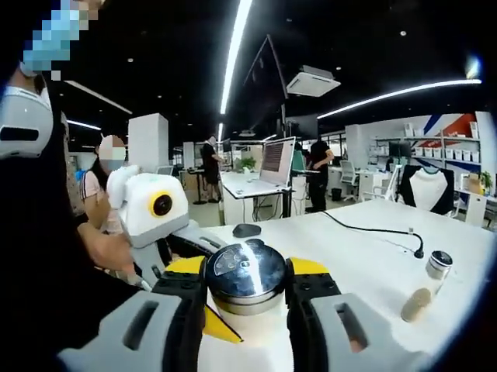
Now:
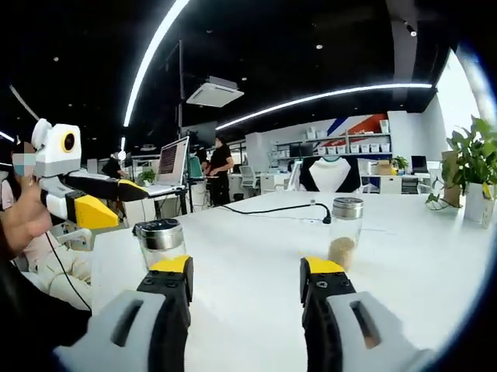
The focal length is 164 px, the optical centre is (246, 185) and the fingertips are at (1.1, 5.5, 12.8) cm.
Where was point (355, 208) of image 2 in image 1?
[444, 271]
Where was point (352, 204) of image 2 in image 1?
[443, 266]
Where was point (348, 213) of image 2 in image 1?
[438, 274]
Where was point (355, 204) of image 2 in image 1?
[445, 266]
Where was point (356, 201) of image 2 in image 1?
[446, 262]
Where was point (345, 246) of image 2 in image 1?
[423, 301]
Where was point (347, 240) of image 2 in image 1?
[426, 293]
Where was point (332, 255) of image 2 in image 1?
[411, 306]
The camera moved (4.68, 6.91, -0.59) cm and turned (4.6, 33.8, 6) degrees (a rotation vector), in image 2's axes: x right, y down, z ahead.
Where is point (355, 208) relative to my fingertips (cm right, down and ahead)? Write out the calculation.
Same point in image 1: (444, 271)
Lens distortion: too large to triangulate
Depth by eye ~ 20.5 cm
Right of the camera ~ 16.4 cm
Down from the camera ~ 3.5 cm
From the fingertips = (right, down, depth) - fingertips = (16.4, 3.5, 20.5) - (1.1, 5.5, 12.8) = (15.3, -2.0, 7.7) cm
Would closing now pinch that exact spot? no
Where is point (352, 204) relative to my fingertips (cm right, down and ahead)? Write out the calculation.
Same point in image 1: (443, 266)
Lens distortion: too large to triangulate
Depth by eye ~ 20.7 cm
Right of the camera ~ 15.9 cm
Down from the camera ~ 2.8 cm
From the fingertips = (right, down, depth) - fingertips = (15.9, 2.8, 20.7) - (1.1, 5.5, 12.8) = (14.8, -2.7, 7.9) cm
Would closing now pinch that exact spot? no
